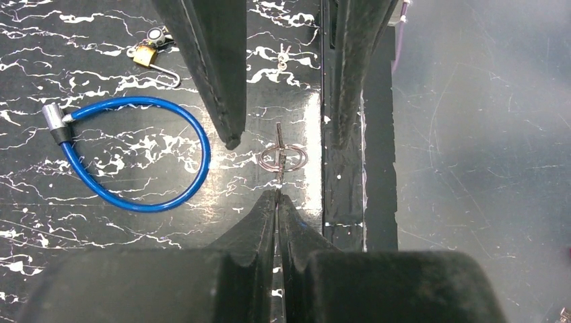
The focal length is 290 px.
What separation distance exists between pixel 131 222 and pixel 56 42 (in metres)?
0.314

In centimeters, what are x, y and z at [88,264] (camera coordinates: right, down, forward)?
(-2.2, 1.1, 3.3)

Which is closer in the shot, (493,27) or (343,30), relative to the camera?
(343,30)

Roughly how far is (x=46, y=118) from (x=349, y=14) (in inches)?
19.97

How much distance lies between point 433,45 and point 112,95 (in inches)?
21.75

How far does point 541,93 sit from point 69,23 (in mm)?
820

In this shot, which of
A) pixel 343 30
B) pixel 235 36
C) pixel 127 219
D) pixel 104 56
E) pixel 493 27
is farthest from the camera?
pixel 493 27

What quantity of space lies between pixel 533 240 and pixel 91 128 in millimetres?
742

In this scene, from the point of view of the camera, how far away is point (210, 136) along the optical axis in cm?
46.1

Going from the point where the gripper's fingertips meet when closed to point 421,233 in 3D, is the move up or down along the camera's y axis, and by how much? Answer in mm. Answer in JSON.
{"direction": "down", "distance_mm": 95}

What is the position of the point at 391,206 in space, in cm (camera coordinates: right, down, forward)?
(18.0, 6.8, 46.9)

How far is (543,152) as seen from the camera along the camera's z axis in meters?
0.504

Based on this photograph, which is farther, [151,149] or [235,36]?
[151,149]

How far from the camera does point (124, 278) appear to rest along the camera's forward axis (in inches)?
1.25

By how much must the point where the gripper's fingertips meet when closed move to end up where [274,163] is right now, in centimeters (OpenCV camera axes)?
(-0.7, -1.9, 31.4)

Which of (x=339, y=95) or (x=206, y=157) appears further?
(x=206, y=157)

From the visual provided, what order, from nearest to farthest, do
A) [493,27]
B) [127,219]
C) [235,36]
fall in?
1. [235,36]
2. [127,219]
3. [493,27]

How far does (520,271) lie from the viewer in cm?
47.3

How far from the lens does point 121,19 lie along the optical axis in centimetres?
47.4

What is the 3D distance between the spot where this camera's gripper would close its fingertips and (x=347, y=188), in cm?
33.9

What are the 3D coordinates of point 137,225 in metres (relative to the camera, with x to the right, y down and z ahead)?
(-0.215, 0.092, 0.435)

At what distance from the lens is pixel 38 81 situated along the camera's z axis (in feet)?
1.478

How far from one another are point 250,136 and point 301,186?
11.4 cm

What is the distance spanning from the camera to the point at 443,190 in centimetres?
48.0

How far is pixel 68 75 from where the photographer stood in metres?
0.455

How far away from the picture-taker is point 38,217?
0.425 m

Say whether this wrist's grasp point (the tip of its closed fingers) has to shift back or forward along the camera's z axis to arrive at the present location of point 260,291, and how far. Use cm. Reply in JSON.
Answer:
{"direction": "back", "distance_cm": 8.4}
